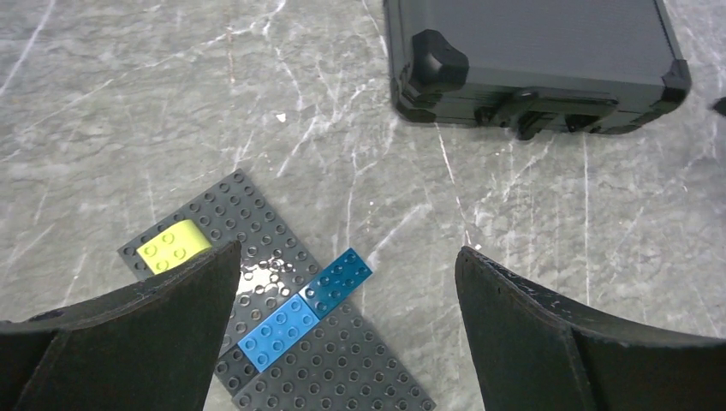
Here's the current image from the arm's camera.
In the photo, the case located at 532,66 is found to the right of the gripper.
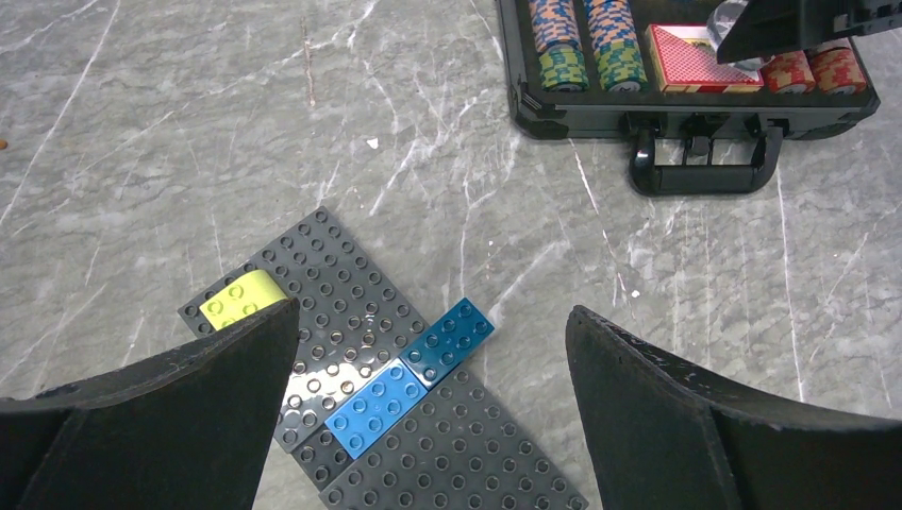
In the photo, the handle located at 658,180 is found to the right of the gripper.
